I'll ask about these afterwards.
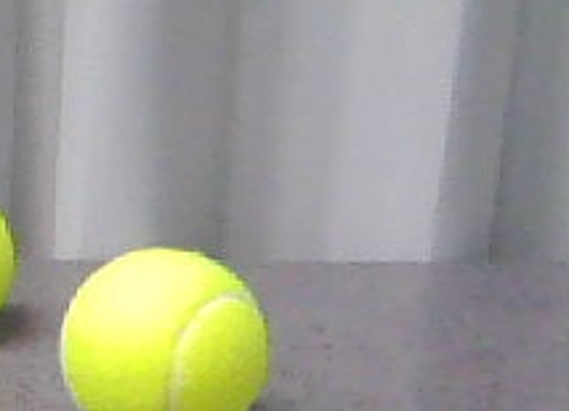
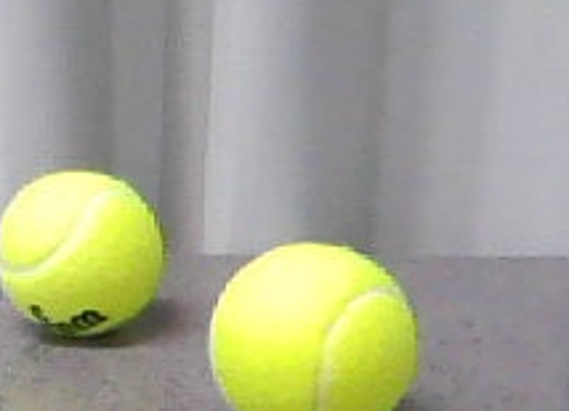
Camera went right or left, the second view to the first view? right
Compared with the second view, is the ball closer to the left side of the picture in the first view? yes
